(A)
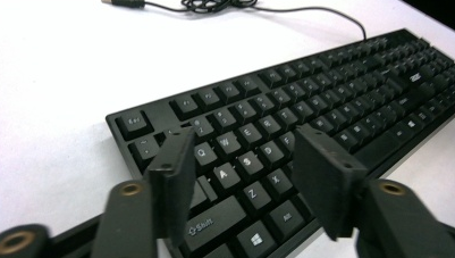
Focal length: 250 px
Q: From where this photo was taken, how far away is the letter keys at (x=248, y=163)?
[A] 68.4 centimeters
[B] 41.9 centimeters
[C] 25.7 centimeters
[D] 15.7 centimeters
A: [D] 15.7 centimeters
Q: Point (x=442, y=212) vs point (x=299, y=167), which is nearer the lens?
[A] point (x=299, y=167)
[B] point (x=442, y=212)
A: [A] point (x=299, y=167)
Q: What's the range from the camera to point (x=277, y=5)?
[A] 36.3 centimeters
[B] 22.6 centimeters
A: [A] 36.3 centimeters
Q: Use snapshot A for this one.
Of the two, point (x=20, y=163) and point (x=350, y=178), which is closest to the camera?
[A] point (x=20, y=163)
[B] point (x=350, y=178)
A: [B] point (x=350, y=178)
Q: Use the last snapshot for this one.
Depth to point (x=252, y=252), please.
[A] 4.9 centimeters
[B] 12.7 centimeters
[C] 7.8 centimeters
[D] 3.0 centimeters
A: [B] 12.7 centimeters
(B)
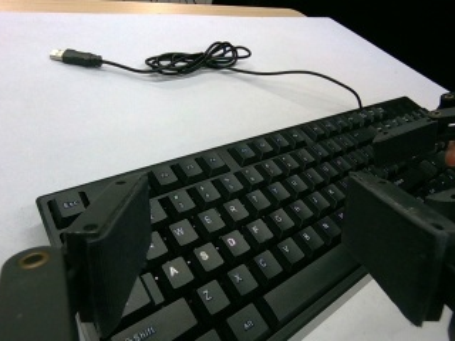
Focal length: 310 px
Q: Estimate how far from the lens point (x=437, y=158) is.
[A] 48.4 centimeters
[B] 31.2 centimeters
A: [B] 31.2 centimeters
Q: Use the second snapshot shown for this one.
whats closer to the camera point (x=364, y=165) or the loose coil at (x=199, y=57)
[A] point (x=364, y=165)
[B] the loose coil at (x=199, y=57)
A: [A] point (x=364, y=165)
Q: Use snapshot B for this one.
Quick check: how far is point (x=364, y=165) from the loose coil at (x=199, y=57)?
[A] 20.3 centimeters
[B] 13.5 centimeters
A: [A] 20.3 centimeters
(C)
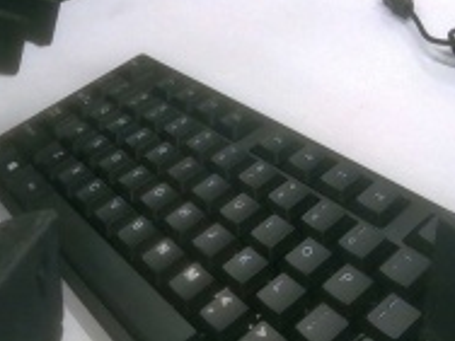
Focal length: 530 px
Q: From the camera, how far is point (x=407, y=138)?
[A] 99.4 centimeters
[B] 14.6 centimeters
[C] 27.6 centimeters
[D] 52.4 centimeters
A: [C] 27.6 centimeters
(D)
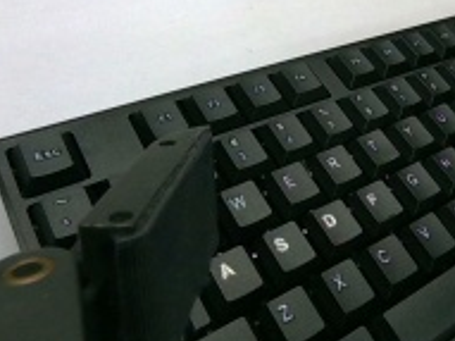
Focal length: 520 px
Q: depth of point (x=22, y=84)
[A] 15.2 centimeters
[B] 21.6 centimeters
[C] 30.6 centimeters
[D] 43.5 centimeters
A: [B] 21.6 centimeters
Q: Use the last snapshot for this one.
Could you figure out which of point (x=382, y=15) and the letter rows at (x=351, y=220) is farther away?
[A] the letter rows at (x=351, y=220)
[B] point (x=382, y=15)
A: [B] point (x=382, y=15)
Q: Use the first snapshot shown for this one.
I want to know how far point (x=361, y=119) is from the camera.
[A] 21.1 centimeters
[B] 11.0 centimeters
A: [A] 21.1 centimeters
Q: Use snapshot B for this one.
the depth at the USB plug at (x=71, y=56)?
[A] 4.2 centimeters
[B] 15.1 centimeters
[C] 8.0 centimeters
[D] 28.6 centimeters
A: [D] 28.6 centimeters
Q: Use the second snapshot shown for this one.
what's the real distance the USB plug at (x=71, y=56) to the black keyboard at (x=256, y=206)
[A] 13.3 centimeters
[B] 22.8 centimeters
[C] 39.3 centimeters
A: [B] 22.8 centimeters
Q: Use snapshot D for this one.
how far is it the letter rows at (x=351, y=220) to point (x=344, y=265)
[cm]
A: 1.7 centimeters
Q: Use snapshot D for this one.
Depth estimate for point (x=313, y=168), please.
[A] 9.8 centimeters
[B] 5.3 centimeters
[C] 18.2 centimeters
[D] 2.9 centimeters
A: [C] 18.2 centimeters
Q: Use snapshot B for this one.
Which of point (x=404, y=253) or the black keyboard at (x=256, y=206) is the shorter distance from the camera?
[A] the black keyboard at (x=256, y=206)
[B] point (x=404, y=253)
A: [B] point (x=404, y=253)
